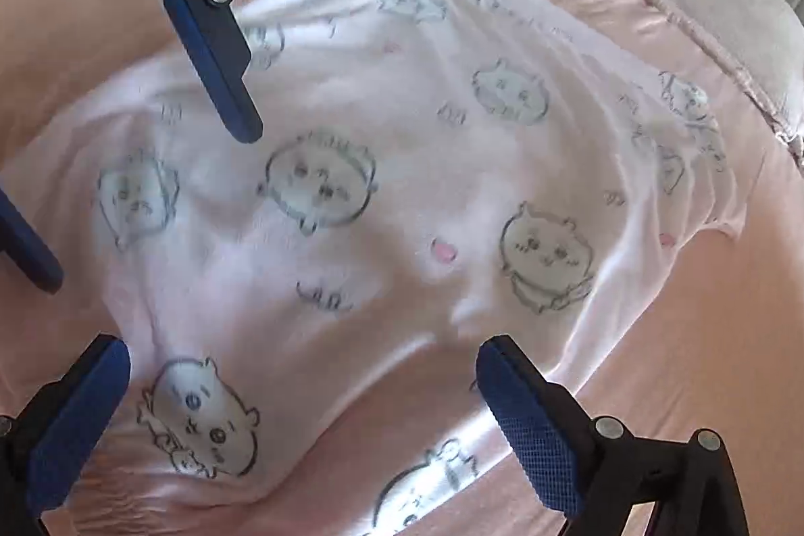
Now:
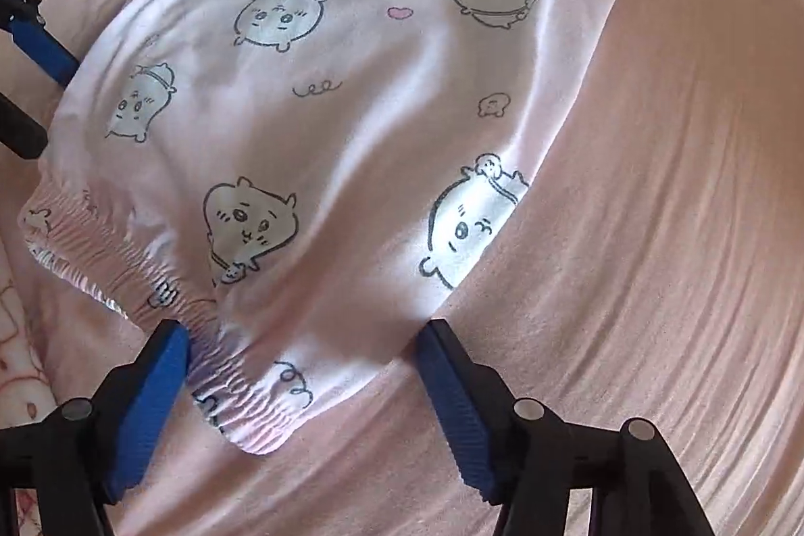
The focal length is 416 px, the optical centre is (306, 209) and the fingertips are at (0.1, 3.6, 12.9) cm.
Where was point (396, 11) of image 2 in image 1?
[441, 246]
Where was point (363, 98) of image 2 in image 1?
[370, 339]
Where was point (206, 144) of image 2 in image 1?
[188, 300]
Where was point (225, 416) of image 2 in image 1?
out of view
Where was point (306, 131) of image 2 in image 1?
[296, 346]
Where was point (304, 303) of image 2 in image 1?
[240, 524]
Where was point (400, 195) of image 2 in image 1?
[363, 458]
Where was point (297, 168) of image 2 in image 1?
[273, 386]
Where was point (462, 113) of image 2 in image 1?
[456, 386]
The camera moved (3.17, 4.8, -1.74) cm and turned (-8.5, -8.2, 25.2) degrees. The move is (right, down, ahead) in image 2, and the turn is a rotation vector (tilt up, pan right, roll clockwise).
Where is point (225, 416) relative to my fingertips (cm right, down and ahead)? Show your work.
Match in image 1: out of view, so can't triangulate
Estimated depth ~ 11.1 cm
Right of the camera ~ -2.4 cm
Down from the camera ~ 6.2 cm
From the fingertips = (right, down, depth) - fingertips = (-2.4, 6.2, 11.1) - (0.1, 3.6, 12.9) = (-2.5, 2.6, -1.8) cm
Between the fingers? no
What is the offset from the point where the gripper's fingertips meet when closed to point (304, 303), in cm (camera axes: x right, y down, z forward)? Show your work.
Match in image 1: (240, 524)
Lens distortion: too large to triangulate
Estimated depth ~ 12.0 cm
Right of the camera = (x - centre x) * depth / focal length = (304 - 306) * 12.0 / 416 = -0.1 cm
Down from the camera = (y - centre y) * depth / focal length = (303 - 209) * 12.0 / 416 = 2.7 cm
From the fingertips = (right, down, depth) - fingertips = (-0.1, 2.7, 12.0) - (0.1, 3.6, 12.9) = (-0.2, -0.9, -0.9) cm
Between the fingers? maybe
